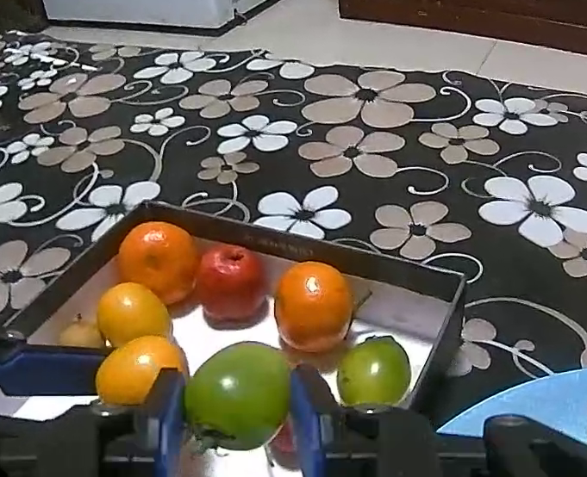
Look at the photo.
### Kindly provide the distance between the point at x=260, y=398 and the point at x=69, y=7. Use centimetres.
231 centimetres

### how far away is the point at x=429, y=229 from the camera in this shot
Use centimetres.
36 centimetres

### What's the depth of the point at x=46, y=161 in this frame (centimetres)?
47 centimetres

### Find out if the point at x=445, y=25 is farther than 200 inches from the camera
No

